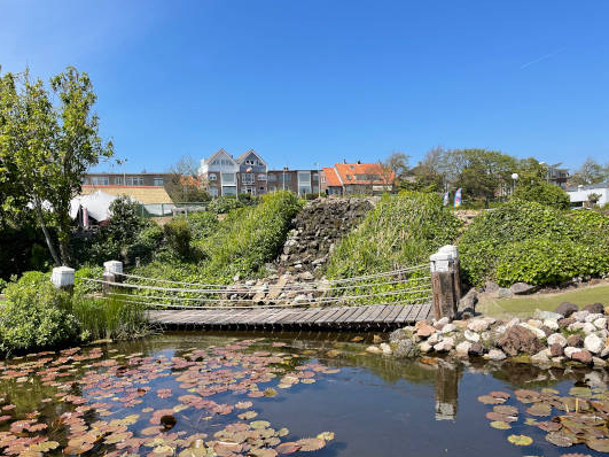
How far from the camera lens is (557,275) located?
8915 millimetres

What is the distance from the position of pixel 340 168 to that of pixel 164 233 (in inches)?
2005

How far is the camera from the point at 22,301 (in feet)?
25.9

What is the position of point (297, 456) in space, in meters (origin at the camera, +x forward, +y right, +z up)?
(3.90, -0.06, -2.06)

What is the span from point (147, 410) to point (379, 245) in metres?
8.69

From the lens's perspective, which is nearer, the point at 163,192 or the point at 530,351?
the point at 530,351

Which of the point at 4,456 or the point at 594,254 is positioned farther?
the point at 594,254

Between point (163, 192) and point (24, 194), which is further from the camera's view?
point (163, 192)

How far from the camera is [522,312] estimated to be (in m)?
7.89

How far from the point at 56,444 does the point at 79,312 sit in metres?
5.04

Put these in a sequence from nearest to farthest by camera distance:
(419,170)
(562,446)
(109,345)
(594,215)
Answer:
(562,446) < (109,345) < (594,215) < (419,170)

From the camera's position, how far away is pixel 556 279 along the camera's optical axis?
29.7 ft

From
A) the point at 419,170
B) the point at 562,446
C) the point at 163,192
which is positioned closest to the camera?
the point at 562,446

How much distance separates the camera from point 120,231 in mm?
17667

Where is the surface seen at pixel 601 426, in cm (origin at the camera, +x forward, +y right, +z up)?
(400, 276, -184)

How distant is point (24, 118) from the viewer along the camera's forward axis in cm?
1424

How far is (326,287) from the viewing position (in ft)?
37.3

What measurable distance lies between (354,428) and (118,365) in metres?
4.30

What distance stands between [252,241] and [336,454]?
11.3 meters

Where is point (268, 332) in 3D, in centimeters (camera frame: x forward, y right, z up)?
(927, -76, -223)

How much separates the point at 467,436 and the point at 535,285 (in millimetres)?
5947

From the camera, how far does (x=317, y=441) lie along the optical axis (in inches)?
157

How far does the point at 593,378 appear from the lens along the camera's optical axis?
17.8 feet
